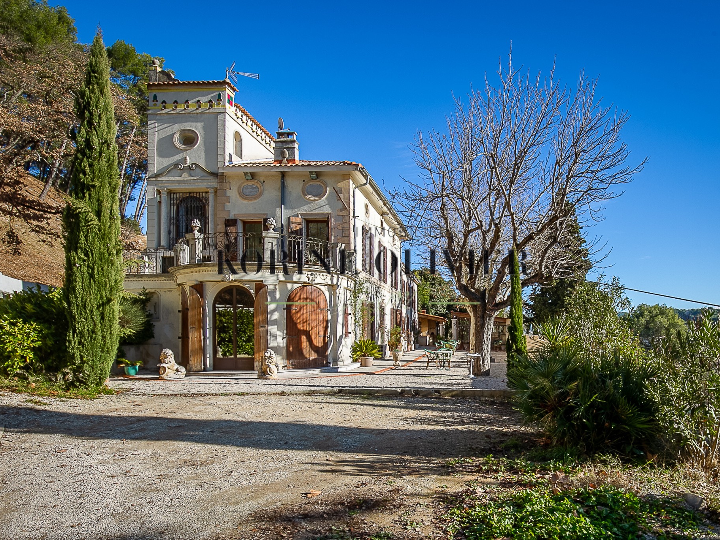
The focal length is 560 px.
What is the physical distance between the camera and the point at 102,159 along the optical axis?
12.0 meters

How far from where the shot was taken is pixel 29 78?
70.1 feet

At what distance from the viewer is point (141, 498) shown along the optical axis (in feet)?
15.6

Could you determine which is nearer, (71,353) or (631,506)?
(631,506)

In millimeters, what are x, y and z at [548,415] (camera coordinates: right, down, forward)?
(2143, 1662, 6312)

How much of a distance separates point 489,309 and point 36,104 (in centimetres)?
1703

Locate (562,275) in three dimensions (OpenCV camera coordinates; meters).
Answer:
(7.40, 0.19, 20.21)

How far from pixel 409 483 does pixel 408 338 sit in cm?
2709

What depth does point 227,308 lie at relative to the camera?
1670cm

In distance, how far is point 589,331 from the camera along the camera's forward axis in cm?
850

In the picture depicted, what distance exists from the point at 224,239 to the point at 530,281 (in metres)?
9.80

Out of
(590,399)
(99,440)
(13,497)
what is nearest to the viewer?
(13,497)

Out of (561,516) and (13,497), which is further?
(13,497)

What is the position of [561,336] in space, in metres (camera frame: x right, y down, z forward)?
(3.25, 1.08, 8.91)

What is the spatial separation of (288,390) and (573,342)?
690 centimetres

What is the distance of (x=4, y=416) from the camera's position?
863cm

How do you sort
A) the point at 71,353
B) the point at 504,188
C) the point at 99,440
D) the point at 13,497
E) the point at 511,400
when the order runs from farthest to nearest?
1. the point at 504,188
2. the point at 71,353
3. the point at 511,400
4. the point at 99,440
5. the point at 13,497

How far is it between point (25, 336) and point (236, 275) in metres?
5.87

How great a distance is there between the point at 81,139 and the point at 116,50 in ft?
77.1

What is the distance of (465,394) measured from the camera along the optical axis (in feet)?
38.4

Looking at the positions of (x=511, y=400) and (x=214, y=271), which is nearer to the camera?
(x=511, y=400)

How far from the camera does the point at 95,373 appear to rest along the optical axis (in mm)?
11707

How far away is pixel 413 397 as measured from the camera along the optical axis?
1174 centimetres
